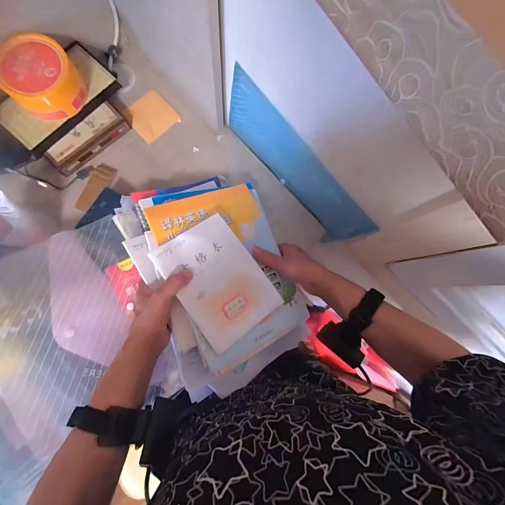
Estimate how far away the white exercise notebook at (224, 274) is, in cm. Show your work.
Opposite edges: (180, 233), (251, 329)
True span: about 17.7 cm
Apparent span = sqrt((251 - 180)^2 + (329 - 233)^2) = 119 px
Focal length: about 270 px
Depth = focal length * true span / apparent span = 270 * 17.7 / 119 = 40.2 cm
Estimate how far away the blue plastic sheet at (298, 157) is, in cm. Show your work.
Opposite edges: (234, 65), (376, 232)
True span: about 38.6 cm
Apparent span = sqrt((376 - 234)^2 + (232 - 65)^2) = 219 px
Depth = focal length * true span / apparent span = 270 * 38.6 / 219 = 47.6 cm
